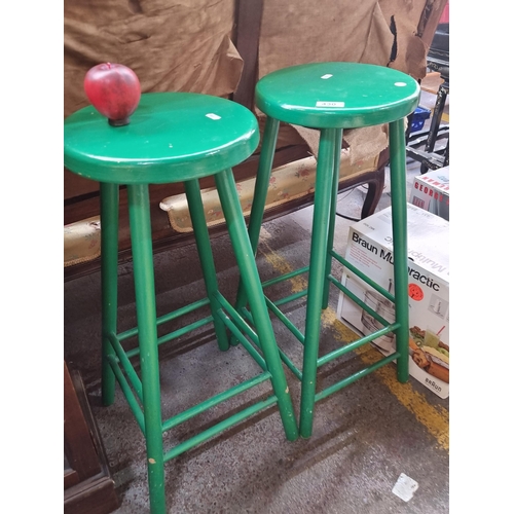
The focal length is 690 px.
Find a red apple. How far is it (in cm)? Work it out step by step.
Position in the image: (113, 92)
Edge pixels: (99, 64), (129, 121)
Apparent span = √((129 - 99)² + (121 - 64)²) = 64 px
Physical span ≈ 9.8 cm
Depth = focal length · physical span / apparent span = 690 · 9.8 / 64 = 105.7 cm
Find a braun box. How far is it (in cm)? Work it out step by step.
Position in the image: (419, 290)
Edge pixels: (382, 212), (438, 395)
Apparent span = √((438 - 382)² + (395 - 212)²) = 191 px
Physical span ≈ 44.8 cm
Depth = focal length · physical span / apparent span = 690 · 44.8 / 191 = 161.8 cm
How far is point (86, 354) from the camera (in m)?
1.72
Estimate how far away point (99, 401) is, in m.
1.59
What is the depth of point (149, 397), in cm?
123.1
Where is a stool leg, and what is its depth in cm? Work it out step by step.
Position in the image: (316, 277)
Edge pixels: (306, 437), (331, 129)
Apparent span = √((331 - 306)² + (437 - 129)²) = 309 px
Physical span ≈ 58.7 cm
Depth = focal length · physical span / apparent span = 690 · 58.7 / 309 = 131.1 cm
